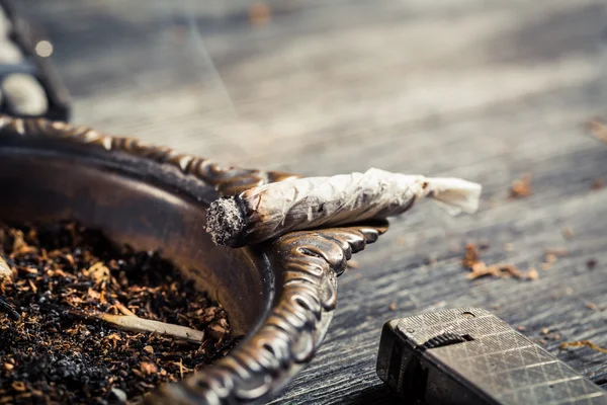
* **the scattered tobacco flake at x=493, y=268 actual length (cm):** 2
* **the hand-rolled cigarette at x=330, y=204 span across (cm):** 1
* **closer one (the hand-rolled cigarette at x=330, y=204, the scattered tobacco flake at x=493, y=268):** hand-rolled cigarette
